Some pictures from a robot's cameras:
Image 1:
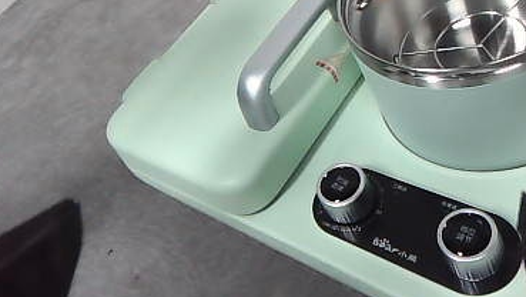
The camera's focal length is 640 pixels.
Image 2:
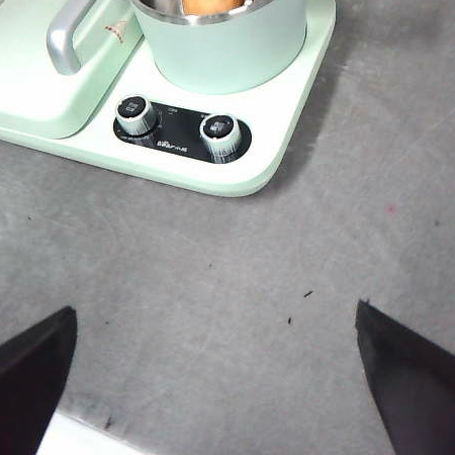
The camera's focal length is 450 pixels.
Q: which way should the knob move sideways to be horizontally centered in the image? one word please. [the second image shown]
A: right
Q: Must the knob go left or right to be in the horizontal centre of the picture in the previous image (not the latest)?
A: left
